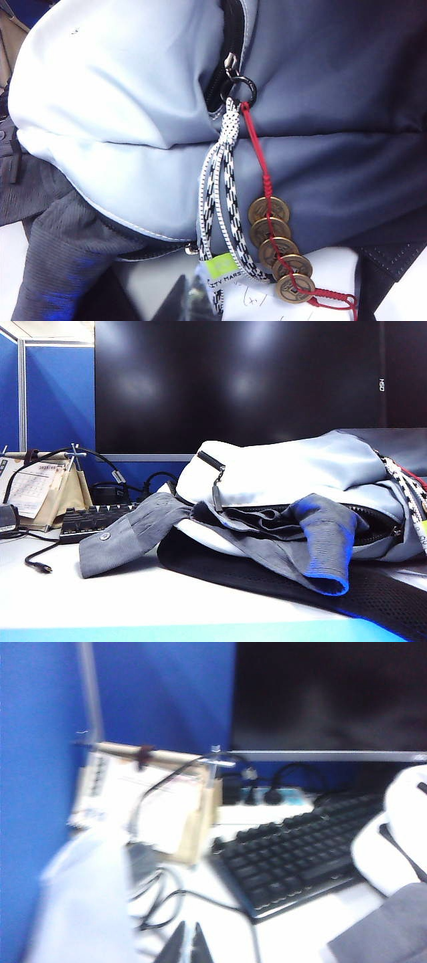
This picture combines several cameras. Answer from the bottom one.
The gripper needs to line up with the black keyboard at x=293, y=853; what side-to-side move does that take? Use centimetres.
Right: 11.1 cm.
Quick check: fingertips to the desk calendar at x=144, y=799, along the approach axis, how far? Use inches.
12.7 in.
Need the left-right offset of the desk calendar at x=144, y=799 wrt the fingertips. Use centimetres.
Left: 10.3 cm.
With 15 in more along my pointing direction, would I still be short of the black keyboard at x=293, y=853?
No.
